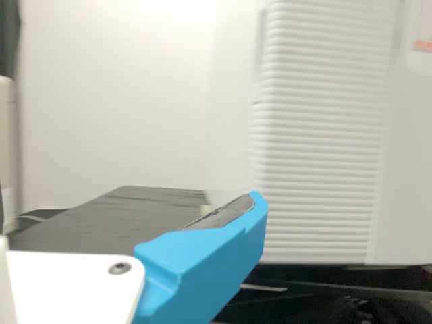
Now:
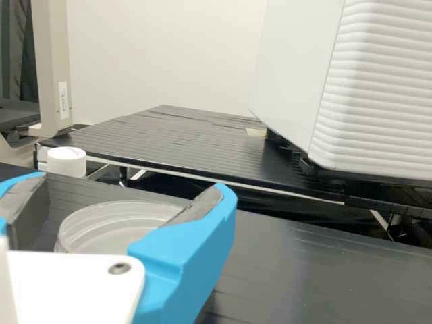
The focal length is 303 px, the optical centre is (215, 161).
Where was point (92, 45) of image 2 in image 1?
[54, 132]
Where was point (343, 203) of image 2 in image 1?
[287, 288]
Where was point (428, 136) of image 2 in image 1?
[343, 222]
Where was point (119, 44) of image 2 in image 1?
[81, 129]
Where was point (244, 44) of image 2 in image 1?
[200, 122]
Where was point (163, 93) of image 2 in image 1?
[126, 171]
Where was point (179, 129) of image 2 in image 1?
[134, 215]
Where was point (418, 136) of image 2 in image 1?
[334, 223]
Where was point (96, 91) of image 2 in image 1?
[58, 175]
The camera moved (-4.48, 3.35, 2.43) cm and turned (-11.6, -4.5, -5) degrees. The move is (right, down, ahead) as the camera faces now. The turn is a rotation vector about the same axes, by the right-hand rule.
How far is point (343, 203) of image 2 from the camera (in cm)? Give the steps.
Same point in image 1: (287, 288)
Lens distortion: small
With the camera's turn undone = (287, 288) rotated by (11.6, 4.5, 5) degrees = (299, 229)
Parallax in x = 299 − 343 = -44 px
Pixels from centre = 299 − 215 = 84 px
Depth = (focal length × move right − pixels from centre × move ahead) ÷ parallax = (303 × (-4.48) − 84 × 2.43) ÷ (-44) = (-1357.44 − 204.12) ÷ (-44) = -1561.56 ÷ (-44) = 35.5 cm
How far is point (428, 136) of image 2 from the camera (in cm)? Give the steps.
Same point in image 1: (343, 222)
Lens distortion: small
With the camera's turn undone = (343, 222) rotated by (11.6, 4.5, 5) degrees = (365, 173)
Parallax in x = 365 − 428 = -63 px
Pixels from centre = 365 − 215 = 150 px
Depth = (focal length × move right − pixels from centre × move ahead) ÷ parallax = (303 × (-4.48) − 150 × 2.43) ÷ (-63) = (-1357.44 − 364.5) ÷ (-63) = -1721.94 ÷ (-63) = 27.3 cm
